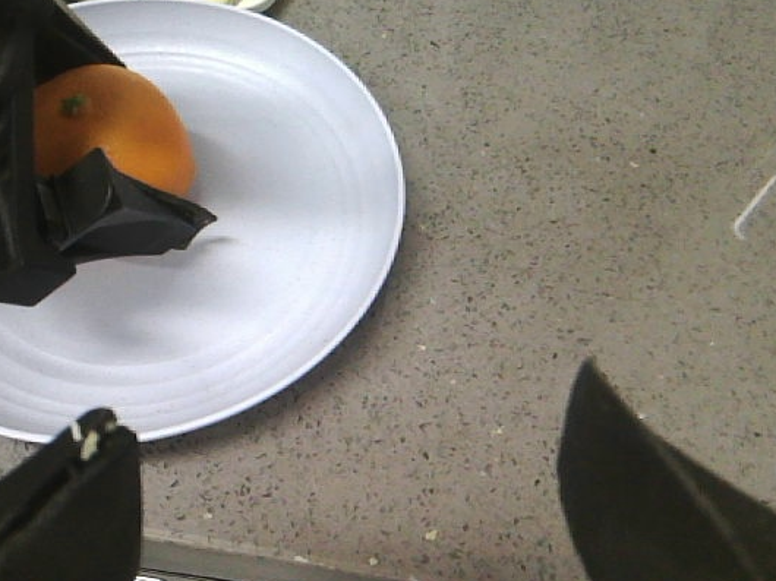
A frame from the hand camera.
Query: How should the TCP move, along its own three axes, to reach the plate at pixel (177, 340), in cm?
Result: 6.6 cm to the left, 6.3 cm down, 16.2 cm forward
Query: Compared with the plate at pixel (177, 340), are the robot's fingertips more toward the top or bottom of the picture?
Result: bottom
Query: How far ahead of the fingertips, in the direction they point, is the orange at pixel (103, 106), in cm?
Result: 17.8 cm
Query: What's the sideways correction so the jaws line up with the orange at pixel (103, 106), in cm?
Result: 9.1 cm to the left
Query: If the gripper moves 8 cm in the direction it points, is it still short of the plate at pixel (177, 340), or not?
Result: yes
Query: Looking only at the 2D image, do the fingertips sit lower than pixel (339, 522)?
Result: no
